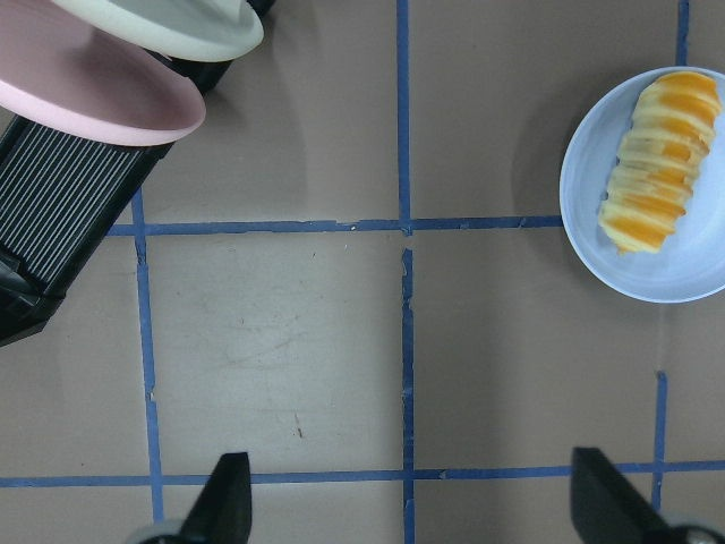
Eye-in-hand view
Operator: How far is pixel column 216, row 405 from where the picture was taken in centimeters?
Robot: 49.5 cm
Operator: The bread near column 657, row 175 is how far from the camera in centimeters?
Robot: 42.6 cm
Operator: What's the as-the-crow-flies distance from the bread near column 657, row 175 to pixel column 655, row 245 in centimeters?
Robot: 5.8 cm
